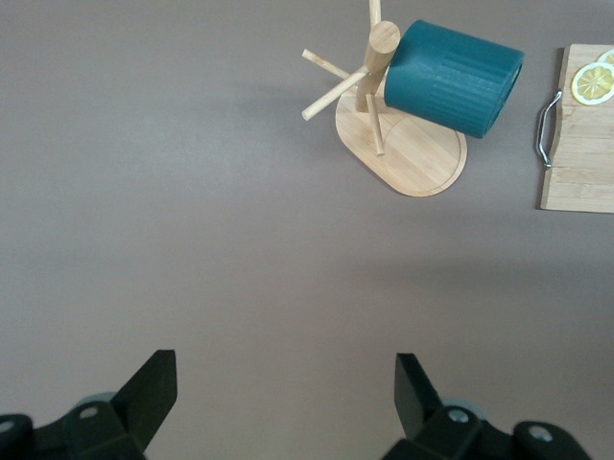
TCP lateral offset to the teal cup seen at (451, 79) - Right 13 centimetres
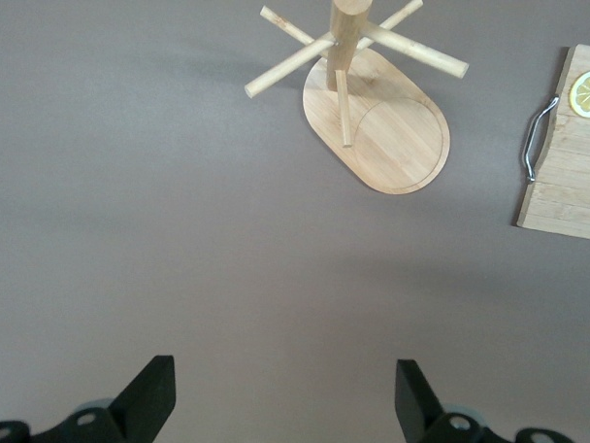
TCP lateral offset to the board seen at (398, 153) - Right 13 centimetres
